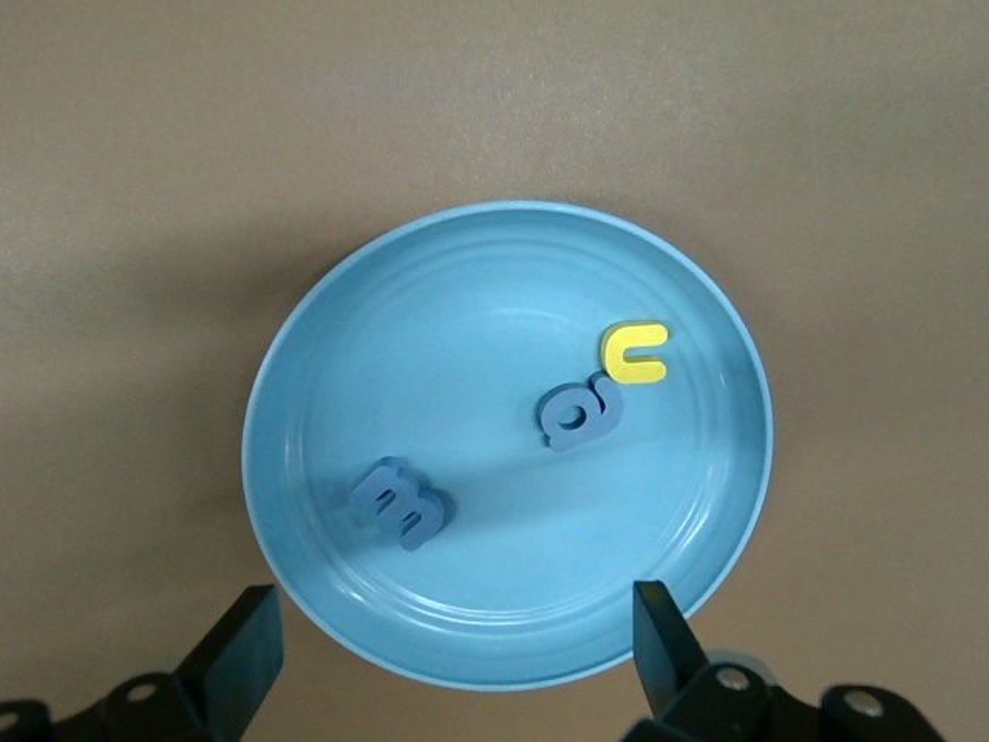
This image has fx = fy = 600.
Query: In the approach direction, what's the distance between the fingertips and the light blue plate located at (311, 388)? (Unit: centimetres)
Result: 6.1
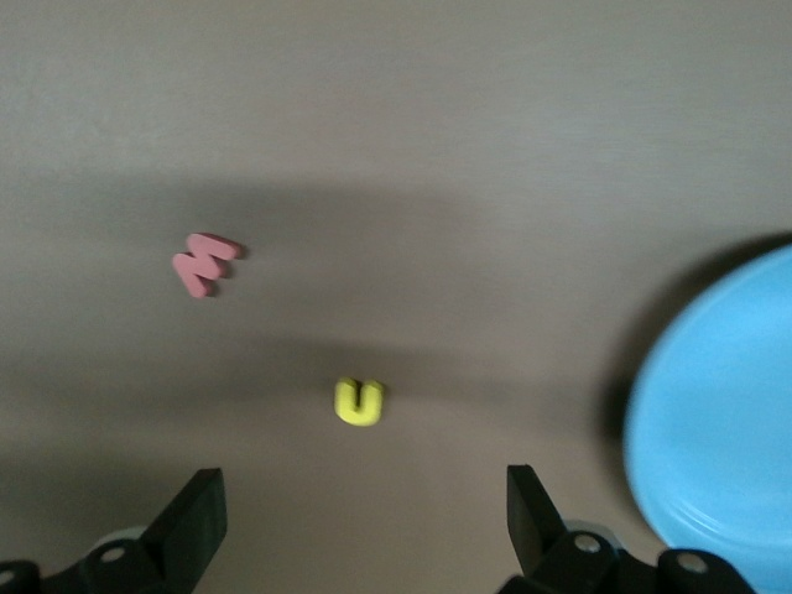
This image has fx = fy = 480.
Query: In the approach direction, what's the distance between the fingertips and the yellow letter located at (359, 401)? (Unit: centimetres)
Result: 10.3
